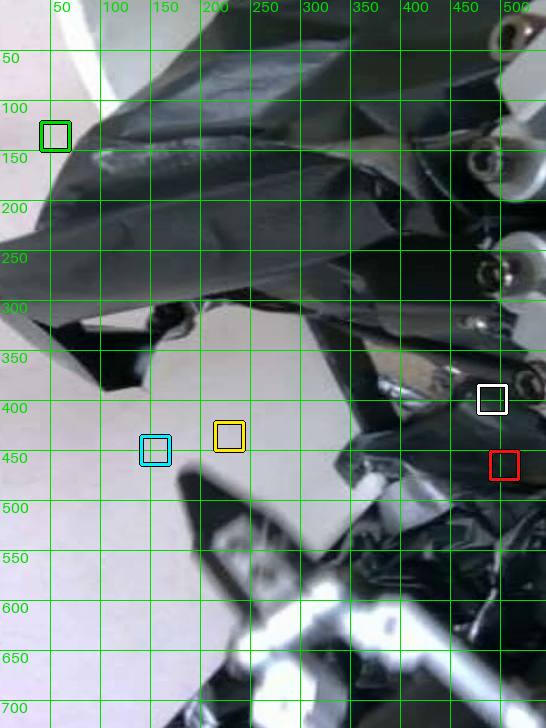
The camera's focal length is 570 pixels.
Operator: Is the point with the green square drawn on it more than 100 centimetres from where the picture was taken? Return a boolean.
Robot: False
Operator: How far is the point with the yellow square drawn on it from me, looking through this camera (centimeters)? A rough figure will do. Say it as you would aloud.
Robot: Sixty-five centimetres.
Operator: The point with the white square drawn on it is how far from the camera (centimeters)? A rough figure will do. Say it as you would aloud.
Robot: Sixty-four centimetres.
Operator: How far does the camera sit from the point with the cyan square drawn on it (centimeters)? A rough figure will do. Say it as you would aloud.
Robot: Fifty-nine centimetres.
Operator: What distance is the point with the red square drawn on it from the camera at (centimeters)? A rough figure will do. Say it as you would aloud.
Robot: Sixty-eight centimetres.
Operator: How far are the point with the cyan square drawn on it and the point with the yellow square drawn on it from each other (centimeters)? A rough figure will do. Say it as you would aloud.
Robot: Eight centimetres.
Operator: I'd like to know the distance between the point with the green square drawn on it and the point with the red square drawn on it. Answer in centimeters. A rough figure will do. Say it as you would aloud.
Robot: Fifty-one centimetres.
